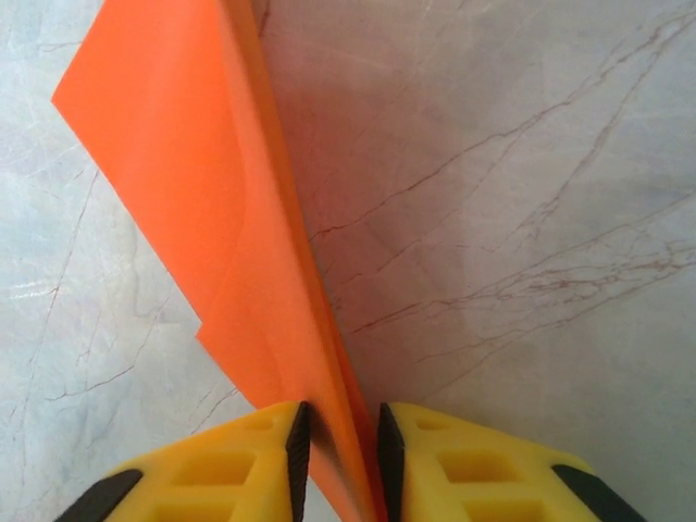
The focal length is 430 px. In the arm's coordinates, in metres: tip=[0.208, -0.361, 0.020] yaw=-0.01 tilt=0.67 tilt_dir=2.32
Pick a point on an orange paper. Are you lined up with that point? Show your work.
Orange paper: pixel (165, 95)
Spot straight below the gripper: (345, 423)
Error right in the image ≈ -0.054 m
Error up in the image ≈ 0.082 m
Image right, in the arm's axes = (cos(yaw), sin(yaw)) = (cos(-0.01), sin(-0.01)) = (1.000, -0.010)
Image up, in the arm's axes = (-sin(yaw), cos(yaw)) = (0.010, 1.000)
Move = error right × image right + error up × image up = -0.054 × (1.000, -0.010) + 0.082 × (0.010, 1.000) = (-0.053, 0.083) m
Goal = tip + move = (0.208, -0.361) + (-0.053, 0.083) = (0.155, -0.278) m
Distance to move = √((-0.053)² + 0.083²) = 0.098 m
Lined up (within 0.02 m)? 0.098 ≥ 0.02, so no
